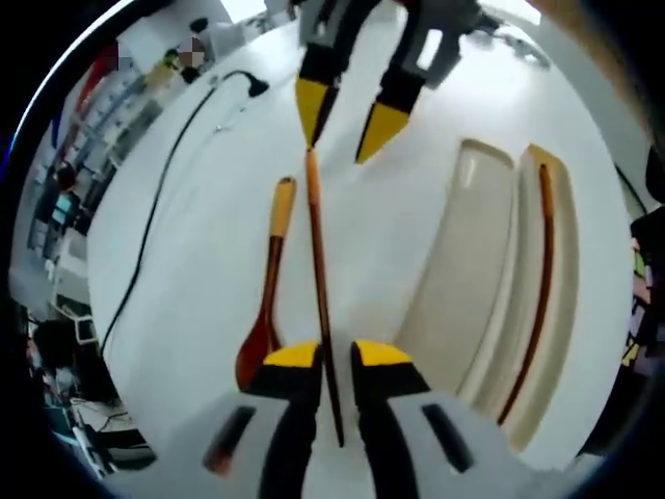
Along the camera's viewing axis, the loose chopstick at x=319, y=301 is 134mm out.
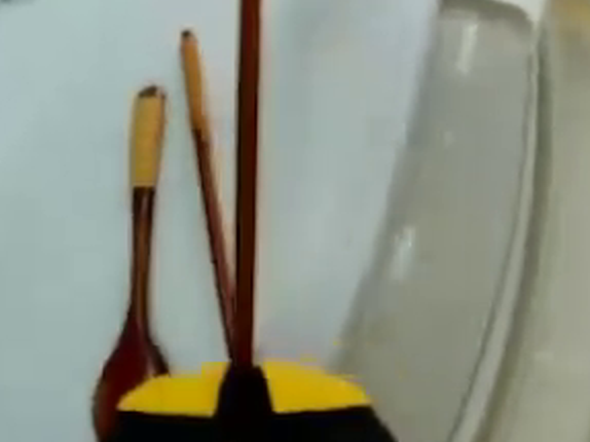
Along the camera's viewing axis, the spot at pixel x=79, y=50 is 217mm out.
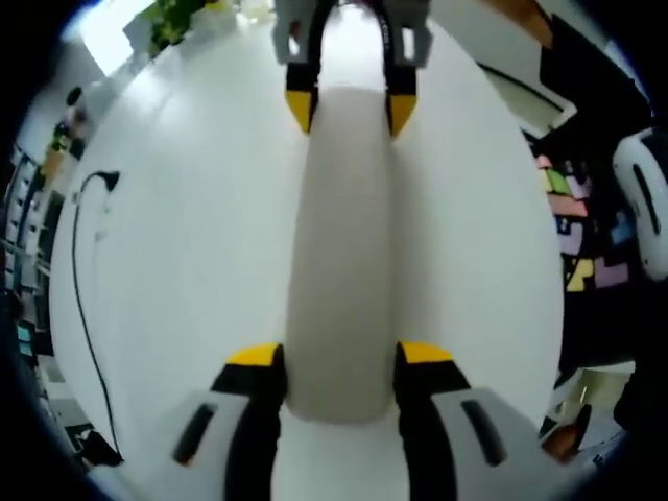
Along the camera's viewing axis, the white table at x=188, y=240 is 159mm out.
